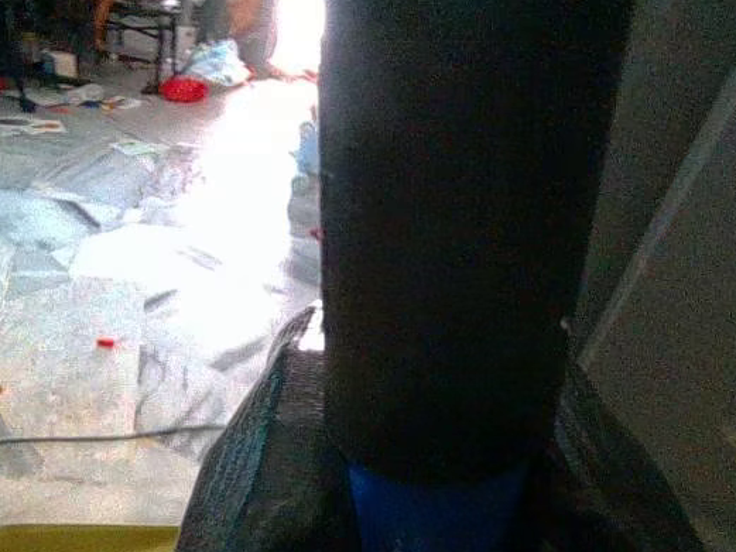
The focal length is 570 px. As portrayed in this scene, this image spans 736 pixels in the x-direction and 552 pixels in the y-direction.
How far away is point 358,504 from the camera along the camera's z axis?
6.2 cm

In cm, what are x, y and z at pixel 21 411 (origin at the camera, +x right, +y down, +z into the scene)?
(-65.0, 25.5, 106.4)

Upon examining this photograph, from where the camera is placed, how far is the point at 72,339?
1246mm

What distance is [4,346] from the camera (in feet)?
3.905

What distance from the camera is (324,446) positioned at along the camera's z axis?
6.1 centimetres

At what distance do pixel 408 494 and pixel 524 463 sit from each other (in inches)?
0.51

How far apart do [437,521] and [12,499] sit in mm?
1092

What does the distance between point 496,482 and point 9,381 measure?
128.9cm

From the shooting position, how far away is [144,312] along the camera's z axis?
1372mm

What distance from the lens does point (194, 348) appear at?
1.301 m

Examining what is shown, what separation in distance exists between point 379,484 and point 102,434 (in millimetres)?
1146

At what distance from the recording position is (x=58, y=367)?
117.2cm

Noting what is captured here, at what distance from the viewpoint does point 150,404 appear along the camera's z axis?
113.8 centimetres

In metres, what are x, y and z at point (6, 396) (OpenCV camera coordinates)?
(-0.692, 0.230, 1.084)

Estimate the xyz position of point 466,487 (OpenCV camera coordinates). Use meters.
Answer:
(0.010, 0.022, 0.060)

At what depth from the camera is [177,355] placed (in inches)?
50.13
